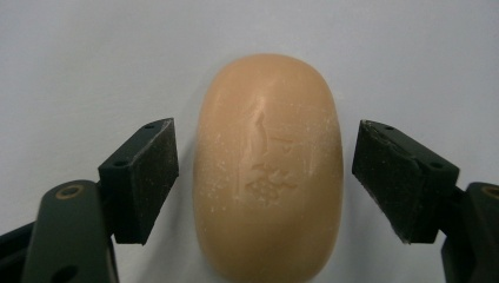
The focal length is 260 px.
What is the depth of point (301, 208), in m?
0.081
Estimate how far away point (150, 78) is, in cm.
12.7
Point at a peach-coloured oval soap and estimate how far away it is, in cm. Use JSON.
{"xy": [267, 169], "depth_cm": 8.1}
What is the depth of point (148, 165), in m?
0.079
